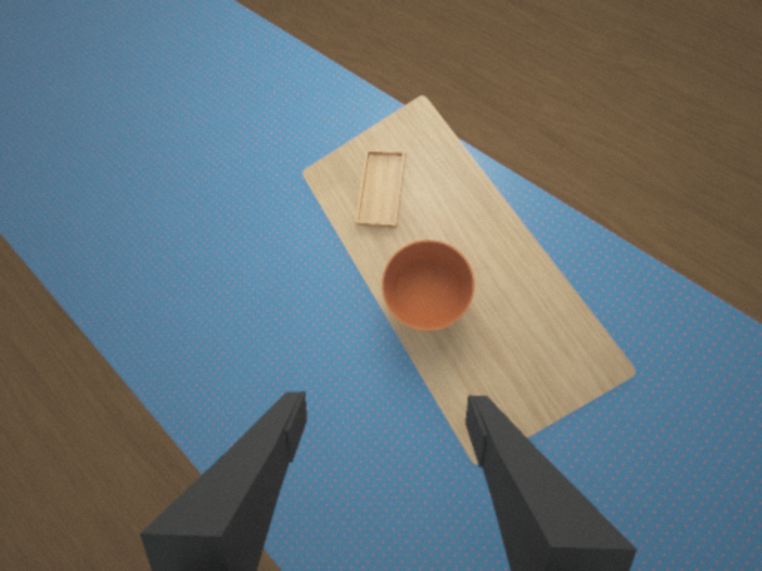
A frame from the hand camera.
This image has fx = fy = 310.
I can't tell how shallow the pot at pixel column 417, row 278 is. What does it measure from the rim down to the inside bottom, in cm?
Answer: 5 cm
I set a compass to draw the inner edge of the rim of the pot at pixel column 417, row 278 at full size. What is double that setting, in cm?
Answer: 10 cm
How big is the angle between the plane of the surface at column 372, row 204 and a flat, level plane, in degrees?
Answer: 0 degrees
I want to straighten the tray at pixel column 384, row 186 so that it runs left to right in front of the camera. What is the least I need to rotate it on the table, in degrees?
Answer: 82 degrees
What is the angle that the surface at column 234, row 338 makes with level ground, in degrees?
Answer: 0 degrees
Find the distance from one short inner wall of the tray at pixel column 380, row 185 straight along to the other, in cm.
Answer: 10 cm
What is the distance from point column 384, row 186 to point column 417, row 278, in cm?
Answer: 14 cm
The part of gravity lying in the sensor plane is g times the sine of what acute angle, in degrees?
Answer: 13 degrees
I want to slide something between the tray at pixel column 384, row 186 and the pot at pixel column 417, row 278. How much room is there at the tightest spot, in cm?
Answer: 5 cm
